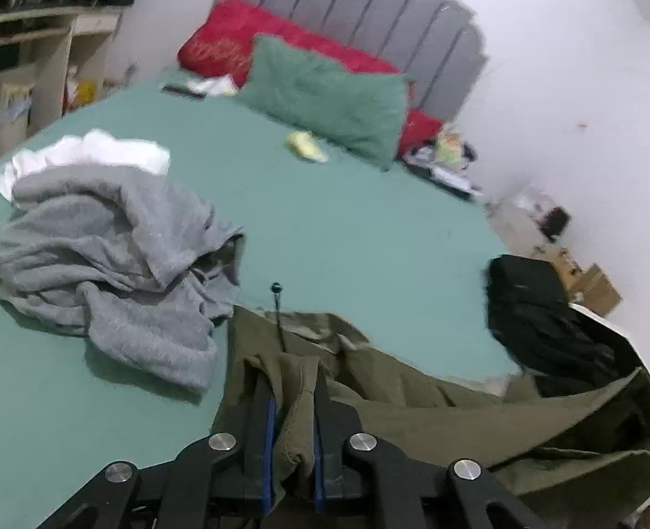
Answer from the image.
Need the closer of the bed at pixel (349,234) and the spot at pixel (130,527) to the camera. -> the spot at pixel (130,527)
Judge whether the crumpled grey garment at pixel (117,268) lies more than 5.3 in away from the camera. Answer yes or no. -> yes
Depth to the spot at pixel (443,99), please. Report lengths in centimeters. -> about 170.0 cm
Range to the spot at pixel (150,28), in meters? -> about 1.336 m
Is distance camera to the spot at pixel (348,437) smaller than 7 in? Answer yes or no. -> yes
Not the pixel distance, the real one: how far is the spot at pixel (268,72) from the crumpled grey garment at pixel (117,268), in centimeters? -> about 107.0 cm
